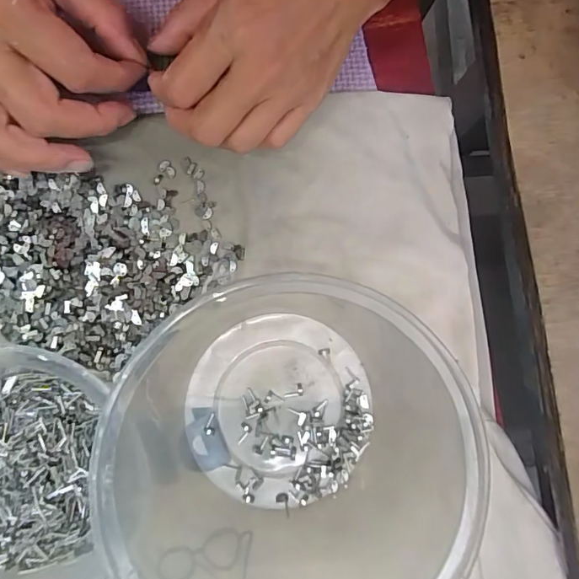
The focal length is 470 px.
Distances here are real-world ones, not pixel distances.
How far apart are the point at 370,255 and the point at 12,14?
0.199 metres

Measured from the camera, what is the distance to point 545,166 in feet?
0.793

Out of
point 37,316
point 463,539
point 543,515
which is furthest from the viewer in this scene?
point 543,515

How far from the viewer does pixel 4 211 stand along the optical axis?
23.6 centimetres

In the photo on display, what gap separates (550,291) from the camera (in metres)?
0.240

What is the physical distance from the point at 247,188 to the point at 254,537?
17.8cm

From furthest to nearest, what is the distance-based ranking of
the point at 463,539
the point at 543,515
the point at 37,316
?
the point at 543,515 → the point at 37,316 → the point at 463,539

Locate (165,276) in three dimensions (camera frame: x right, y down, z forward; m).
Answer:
(-0.065, -0.009, 0.247)

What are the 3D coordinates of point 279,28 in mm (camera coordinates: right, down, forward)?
(-5, -117, 193)

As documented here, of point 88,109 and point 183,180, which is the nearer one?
point 88,109

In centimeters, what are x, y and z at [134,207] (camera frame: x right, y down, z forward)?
(-8.3, -4.6, 24.8)

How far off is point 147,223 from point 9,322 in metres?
0.082

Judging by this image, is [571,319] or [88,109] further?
[571,319]

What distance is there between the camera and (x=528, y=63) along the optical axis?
24.1 cm

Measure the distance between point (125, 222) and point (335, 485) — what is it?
174mm

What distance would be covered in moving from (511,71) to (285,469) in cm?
24.2

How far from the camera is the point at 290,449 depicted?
26.5 cm

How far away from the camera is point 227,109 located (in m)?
0.208

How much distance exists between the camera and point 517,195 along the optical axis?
0.796ft

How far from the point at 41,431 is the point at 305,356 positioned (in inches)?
5.23

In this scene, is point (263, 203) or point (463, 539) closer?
point (463, 539)

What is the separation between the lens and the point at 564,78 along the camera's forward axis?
0.242 m

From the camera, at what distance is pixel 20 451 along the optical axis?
237mm
